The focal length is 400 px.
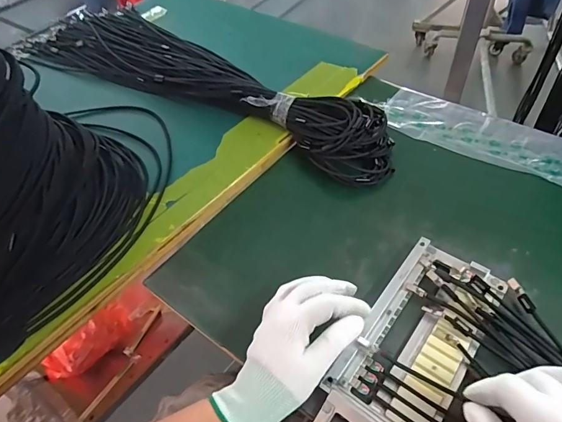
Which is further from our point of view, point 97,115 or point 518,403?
point 97,115

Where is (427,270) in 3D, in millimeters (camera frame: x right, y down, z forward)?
(156, 63, 419)

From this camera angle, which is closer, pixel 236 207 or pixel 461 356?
pixel 461 356

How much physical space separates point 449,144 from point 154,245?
16.36 inches

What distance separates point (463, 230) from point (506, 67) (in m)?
1.889

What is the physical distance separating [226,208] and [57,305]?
8.50 inches

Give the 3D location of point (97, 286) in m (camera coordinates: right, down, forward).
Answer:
(-0.202, 0.083, 0.441)

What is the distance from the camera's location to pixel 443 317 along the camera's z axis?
38.5cm

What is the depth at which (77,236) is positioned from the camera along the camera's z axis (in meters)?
0.465

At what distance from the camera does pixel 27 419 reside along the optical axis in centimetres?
67.6

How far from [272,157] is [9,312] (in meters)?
0.354

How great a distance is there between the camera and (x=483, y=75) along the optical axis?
1715 mm

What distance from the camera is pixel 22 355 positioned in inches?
15.47

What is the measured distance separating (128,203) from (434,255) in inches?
14.97

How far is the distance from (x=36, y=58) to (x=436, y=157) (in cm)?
75.9

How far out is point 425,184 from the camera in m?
0.535

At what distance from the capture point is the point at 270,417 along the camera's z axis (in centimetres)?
31.4

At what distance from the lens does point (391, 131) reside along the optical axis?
0.580 metres

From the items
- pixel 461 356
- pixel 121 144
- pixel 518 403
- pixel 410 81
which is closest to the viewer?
pixel 518 403

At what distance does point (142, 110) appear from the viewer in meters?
0.668

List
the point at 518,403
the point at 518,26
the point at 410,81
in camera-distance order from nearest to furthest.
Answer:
the point at 518,403 < the point at 518,26 < the point at 410,81

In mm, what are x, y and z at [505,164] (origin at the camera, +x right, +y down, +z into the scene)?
(290, -61, 511)

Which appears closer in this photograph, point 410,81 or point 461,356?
point 461,356
